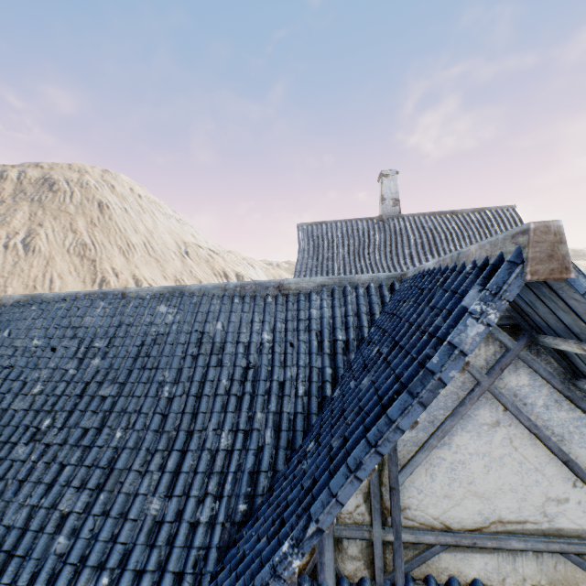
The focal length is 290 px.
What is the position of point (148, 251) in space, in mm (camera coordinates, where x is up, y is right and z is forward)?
(9500, -32884, 66812)

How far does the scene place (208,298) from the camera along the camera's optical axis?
5.06 meters

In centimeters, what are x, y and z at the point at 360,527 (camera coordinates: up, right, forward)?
(-204, 58, 254)

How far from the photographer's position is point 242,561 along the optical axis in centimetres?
241

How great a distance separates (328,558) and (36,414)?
430 centimetres

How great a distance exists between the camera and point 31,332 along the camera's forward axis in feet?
16.6

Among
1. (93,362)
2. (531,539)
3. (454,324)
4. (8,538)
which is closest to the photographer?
(454,324)

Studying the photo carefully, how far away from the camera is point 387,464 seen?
2547mm

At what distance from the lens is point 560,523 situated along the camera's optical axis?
235 centimetres

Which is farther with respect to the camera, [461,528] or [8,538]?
[8,538]

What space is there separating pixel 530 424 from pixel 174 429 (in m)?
3.79

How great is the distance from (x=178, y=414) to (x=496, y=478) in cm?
352

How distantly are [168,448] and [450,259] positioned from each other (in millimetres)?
3852

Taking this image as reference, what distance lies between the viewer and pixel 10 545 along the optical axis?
10.0 ft

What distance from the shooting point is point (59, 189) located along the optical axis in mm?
69438

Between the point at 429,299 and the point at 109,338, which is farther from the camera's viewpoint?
the point at 109,338

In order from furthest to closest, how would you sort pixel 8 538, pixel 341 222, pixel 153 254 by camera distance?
pixel 153 254 > pixel 341 222 > pixel 8 538

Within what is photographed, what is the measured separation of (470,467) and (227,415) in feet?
8.66

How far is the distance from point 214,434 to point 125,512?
1.15 m

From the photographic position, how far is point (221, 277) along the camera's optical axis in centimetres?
7162

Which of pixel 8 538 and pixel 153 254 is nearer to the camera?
pixel 8 538

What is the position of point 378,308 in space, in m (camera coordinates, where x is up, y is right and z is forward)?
(-0.23, 1.29, 4.42)

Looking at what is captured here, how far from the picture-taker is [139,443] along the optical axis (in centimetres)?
373
